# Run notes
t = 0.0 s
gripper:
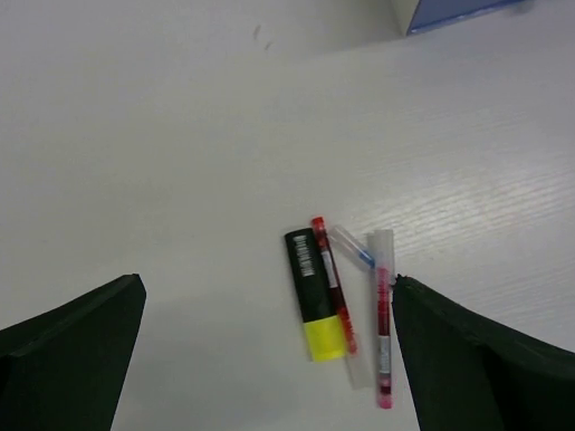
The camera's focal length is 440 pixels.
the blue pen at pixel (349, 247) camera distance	36.0 cm
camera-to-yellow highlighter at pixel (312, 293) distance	34.5 cm
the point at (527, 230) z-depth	35.5 cm
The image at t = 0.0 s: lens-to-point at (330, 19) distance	38.6 cm
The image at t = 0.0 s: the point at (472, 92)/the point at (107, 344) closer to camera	The point at (107, 344)
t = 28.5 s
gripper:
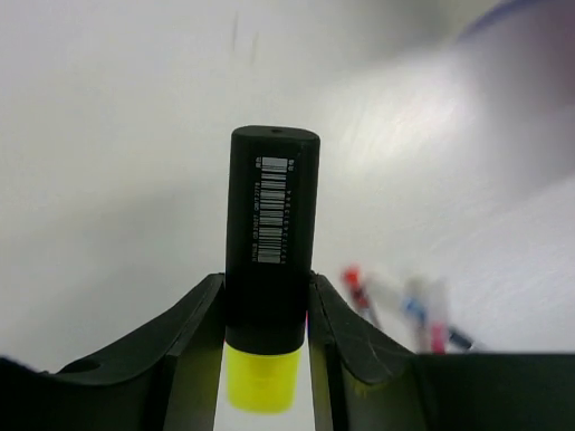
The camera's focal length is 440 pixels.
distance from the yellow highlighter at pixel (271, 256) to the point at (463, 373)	9.7 cm
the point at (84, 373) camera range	6.6 cm
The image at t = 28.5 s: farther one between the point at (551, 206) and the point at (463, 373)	The point at (551, 206)
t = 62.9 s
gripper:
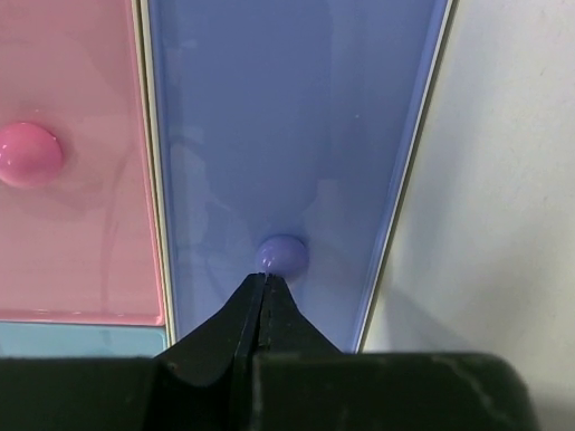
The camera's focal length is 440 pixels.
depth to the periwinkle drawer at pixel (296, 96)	13.1 cm
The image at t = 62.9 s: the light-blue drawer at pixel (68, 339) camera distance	18.7 cm
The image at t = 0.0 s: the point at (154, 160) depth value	37.8 cm
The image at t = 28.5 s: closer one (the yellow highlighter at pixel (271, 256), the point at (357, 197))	The yellow highlighter at pixel (271, 256)
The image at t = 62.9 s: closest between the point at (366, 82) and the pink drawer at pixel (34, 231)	The point at (366, 82)
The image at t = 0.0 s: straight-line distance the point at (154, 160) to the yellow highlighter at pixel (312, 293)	17.7 cm
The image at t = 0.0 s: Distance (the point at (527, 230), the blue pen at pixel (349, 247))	14.6 cm
